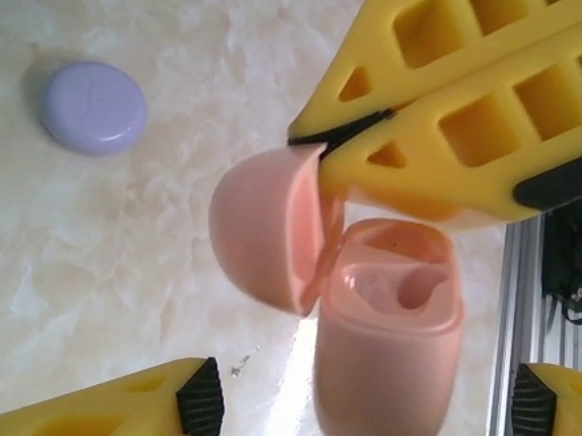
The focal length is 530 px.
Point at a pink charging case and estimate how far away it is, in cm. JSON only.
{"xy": [386, 278], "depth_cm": 8.4}
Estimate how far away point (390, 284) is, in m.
0.084
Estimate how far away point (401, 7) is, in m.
0.087
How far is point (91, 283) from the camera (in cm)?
25.0
